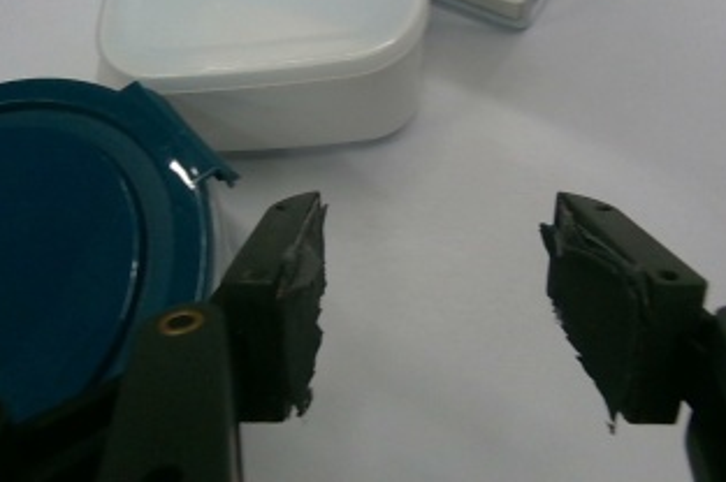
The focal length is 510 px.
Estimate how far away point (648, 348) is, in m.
0.072
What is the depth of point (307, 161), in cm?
22.8
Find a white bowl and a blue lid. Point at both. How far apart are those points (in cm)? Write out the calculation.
White bowl: at (263, 31), depth ≈ 17.7 cm
Blue lid: at (15, 249), depth ≈ 14.9 cm
Offset across the image ≈ 10.0 cm
Depth offset = 17.7 - 14.9 = 2.8 cm
Distance = √(offset across the image² + depth offset²) = √(10.0² + 2.8²) = 10.4 cm
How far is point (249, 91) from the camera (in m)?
0.179
